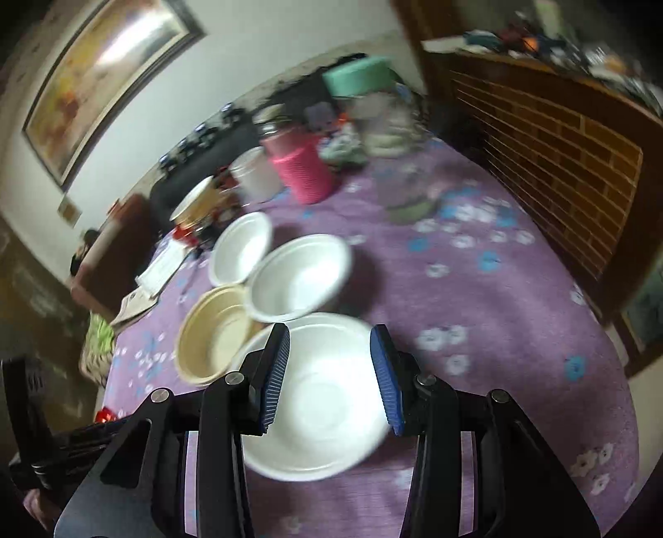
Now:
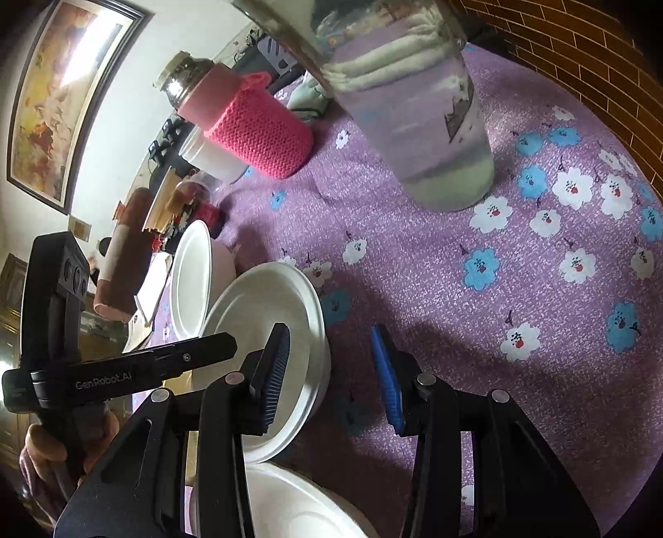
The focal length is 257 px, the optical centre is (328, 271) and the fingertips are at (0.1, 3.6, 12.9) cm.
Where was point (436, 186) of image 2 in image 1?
[402, 213]
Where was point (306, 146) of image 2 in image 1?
[330, 187]
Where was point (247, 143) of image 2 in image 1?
[300, 175]
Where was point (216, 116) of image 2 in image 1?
[289, 153]
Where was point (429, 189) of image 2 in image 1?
[397, 212]
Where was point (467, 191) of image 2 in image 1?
[414, 216]
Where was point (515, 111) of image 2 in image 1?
[446, 180]
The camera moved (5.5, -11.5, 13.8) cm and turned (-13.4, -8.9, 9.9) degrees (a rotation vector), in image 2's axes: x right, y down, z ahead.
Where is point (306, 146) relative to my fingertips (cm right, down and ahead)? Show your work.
In image 1: (330, 187)
Lens distortion: small
Without the rotation = (330, 187) rotated by (13.4, 8.9, -9.9) degrees = (351, 110)
Parallax in x = 351 - 306 = 45 px
Pixels from centre = 351 - 328 = 23 px
Depth = (focal length · move right - pixels from centre · move ahead) / parallax = (257 · 5.5 - 23 · 13.8) / 45 = (1413.5 - 317.4) / 45 = 1096.1 / 45 = 24.4 cm
Right of the camera ≈ -2.2 cm
Down from the camera ≈ -13.0 cm
From the fingertips = (right, down, depth) - fingertips = (-2.2, -13.0, 24.4) - (0.1, 3.6, 12.9) = (-2.3, -16.6, 11.5) cm
Between the fingers? no
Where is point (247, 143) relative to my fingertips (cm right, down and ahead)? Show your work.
In image 1: (300, 175)
Lens distortion: too large to triangulate
Depth ≈ 21.1 cm
Right of the camera ≈ -7.6 cm
Down from the camera ≈ -12.0 cm
From the fingertips = (right, down, depth) - fingertips = (-7.6, -12.0, 21.1) - (0.1, 3.6, 12.9) = (-7.7, -15.6, 8.2) cm
Between the fingers? no
